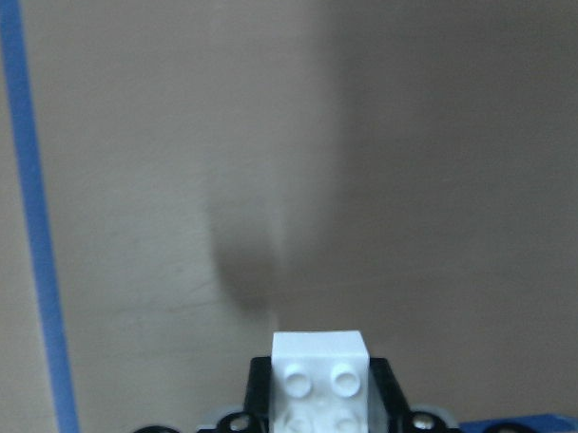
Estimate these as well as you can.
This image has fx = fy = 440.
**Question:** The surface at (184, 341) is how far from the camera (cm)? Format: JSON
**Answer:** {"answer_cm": 19.4}

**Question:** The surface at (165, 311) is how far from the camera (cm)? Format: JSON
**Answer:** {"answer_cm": 19.2}

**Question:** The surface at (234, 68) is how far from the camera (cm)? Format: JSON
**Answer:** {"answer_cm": 17.7}

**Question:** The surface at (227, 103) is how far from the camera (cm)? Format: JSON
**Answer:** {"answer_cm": 17.9}

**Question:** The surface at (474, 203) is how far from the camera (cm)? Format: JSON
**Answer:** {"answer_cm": 18.4}

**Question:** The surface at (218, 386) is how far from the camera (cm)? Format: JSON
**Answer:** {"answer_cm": 19.7}

